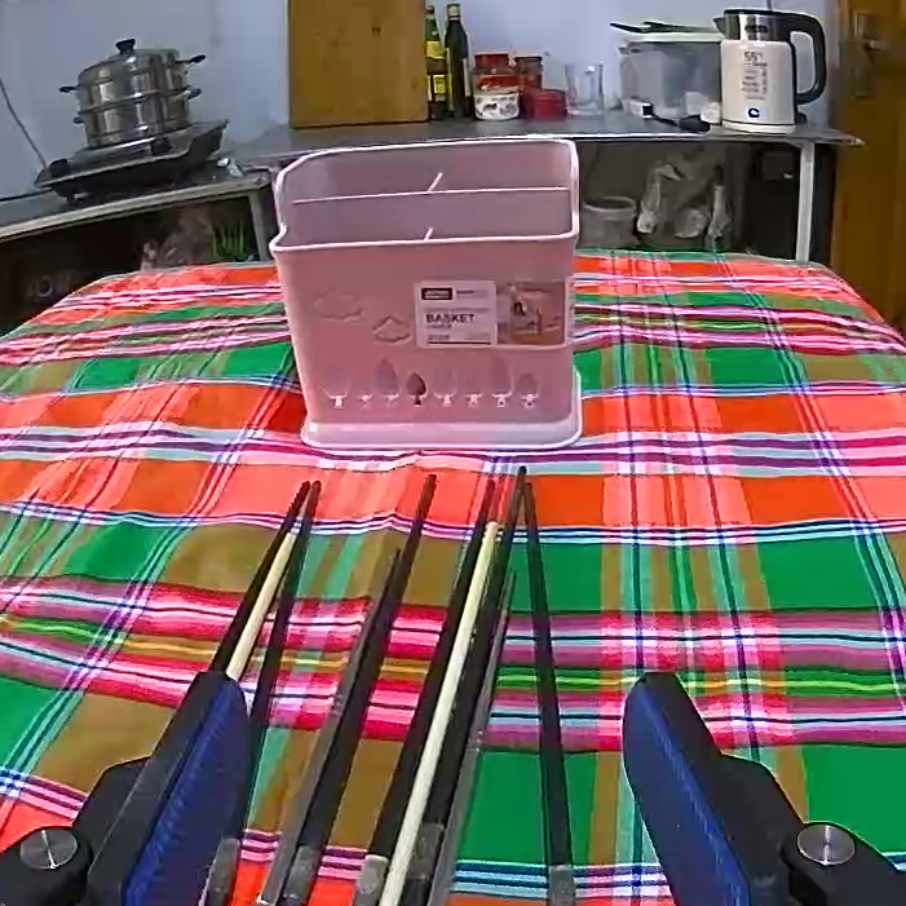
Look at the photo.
Could you tell me the width of the pink basket, in centimeters? Roughly is fine. About 14 centimeters
In three-dimensional space, how far apart are the pink basket at pixel (x=423, y=266) and the kettle at pixel (x=760, y=85), in centimeters? Roughly is fine. About 124 centimeters
Please compare the cloth at pixel (x=774, y=512) and the kettle and say which is nearer to the camera. The cloth
